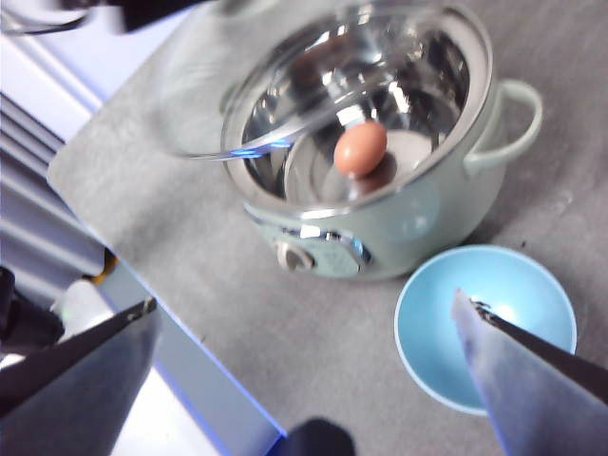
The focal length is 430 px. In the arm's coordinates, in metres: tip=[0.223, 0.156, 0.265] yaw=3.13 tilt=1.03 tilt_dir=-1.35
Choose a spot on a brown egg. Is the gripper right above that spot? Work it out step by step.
Brown egg: pixel (359, 151)
Spot straight below the gripper: (426, 444)
Gap right in the picture: about -0.015 m
Gap up in the picture: about 0.228 m
Picture right, in the arm's axes = (cos(yaw), sin(yaw)) = (cos(3.13), sin(3.13)) = (-1.000, 0.012)
Picture up, in the arm's axes = (-sin(yaw), cos(yaw)) = (-0.012, -1.000)
Move = gap right * picture right + gap up * picture up = -0.015 * (-1.000, 0.012) + 0.228 * (-0.012, -1.000) = (0.012, -0.228) m
Goal = tip + move = (0.223, 0.156) + (0.012, -0.228) = (0.235, -0.072) m
Distance to move = sqrt(0.012^2 + (-0.228)^2) = 0.228 m
Lined up (within 0.02 m)? 0.228 >= 0.02, so no
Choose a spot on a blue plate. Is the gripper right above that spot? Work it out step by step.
Blue plate: pixel (503, 279)
Spot straight below the gripper: (426, 444)
Gap right in the picture: about 0.081 m
Gap up in the picture: about 0.108 m
Picture right, in the arm's axes = (cos(yaw), sin(yaw)) = (cos(3.13), sin(3.13)) = (-1.000, 0.012)
Picture up, in the arm's axes = (-sin(yaw), cos(yaw)) = (-0.012, -1.000)
Move = gap right * picture right + gap up * picture up = 0.081 * (-1.000, 0.012) + 0.108 * (-0.012, -1.000) = (-0.082, -0.107) m
Goal = tip + move = (0.223, 0.156) + (-0.082, -0.107) = (0.141, 0.049) m
Distance to move = sqrt((-0.082)^2 + (-0.107)^2) = 0.135 m
Lined up (within 0.02 m)? 0.135 >= 0.02, so no
